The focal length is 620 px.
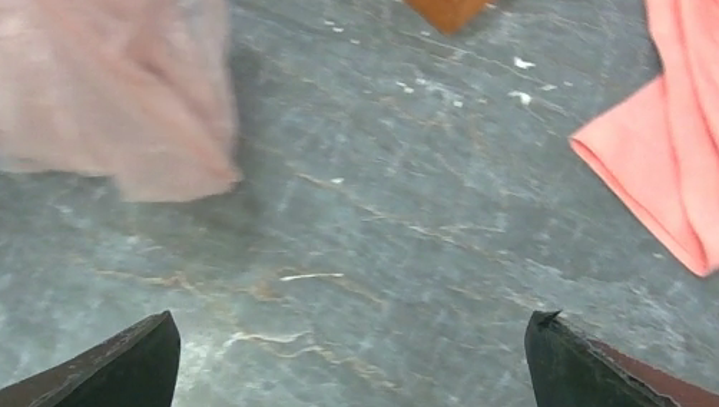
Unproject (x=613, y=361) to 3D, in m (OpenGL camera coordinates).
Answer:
(0.044, -0.028, -0.106)

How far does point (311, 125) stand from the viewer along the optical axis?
1.235ft

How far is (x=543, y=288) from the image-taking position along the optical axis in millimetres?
345

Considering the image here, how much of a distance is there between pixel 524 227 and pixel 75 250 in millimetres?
255

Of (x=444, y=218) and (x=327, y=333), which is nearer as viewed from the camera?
(x=327, y=333)

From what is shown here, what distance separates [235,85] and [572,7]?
0.223 metres

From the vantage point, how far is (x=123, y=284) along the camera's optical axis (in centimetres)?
33.6

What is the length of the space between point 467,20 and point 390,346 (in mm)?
215

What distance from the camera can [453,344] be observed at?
331 mm

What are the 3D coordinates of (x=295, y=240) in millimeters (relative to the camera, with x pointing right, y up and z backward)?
(-36, -21, -349)

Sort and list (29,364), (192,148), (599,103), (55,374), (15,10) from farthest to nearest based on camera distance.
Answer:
(599,103), (29,364), (192,148), (15,10), (55,374)

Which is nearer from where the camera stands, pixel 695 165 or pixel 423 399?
pixel 423 399

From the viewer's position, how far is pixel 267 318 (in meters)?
0.333

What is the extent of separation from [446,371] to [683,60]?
0.813 ft

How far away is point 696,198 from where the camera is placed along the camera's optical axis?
1.183 feet

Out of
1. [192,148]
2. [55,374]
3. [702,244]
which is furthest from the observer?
[702,244]

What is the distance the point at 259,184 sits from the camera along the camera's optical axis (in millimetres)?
361

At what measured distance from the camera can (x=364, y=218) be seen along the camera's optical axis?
1.168ft

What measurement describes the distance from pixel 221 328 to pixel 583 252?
0.683 ft

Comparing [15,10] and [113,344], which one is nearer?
[113,344]

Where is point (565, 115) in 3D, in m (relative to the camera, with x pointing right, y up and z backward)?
(0.126, 0.053, -0.386)

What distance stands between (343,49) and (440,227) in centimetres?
13.0

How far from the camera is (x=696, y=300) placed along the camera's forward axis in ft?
1.135
